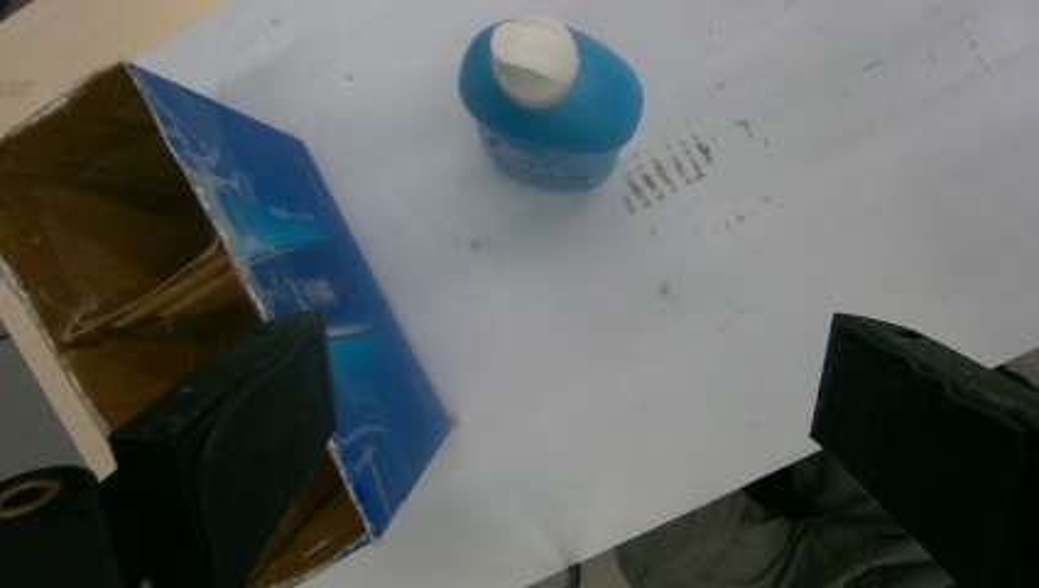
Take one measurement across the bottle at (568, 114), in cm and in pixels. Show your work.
Actual span ≈ 8.1 cm
Opposite edges: (463, 62), (625, 143)
Span in the image = √((625 − 463)² + (143 − 62)²) = 181 px
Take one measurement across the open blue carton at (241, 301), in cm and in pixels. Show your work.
Actual span ≈ 18.2 cm
Opposite edges: (87, 399), (348, 235)
Span in the image = √((348 − 87)² + (399 − 235)²) = 308 px
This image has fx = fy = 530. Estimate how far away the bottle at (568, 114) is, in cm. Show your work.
Depth = focal length × actual span / span in the image = 530 × 8.1 / 181 = 23.7 cm
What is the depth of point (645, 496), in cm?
41.0
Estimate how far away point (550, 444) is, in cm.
41.1
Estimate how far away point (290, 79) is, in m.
0.397
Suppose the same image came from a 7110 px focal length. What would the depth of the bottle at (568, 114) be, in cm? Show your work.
Depth = focal length × actual span / span in the image = 7110 × 8.1 / 181 = 318.2 cm
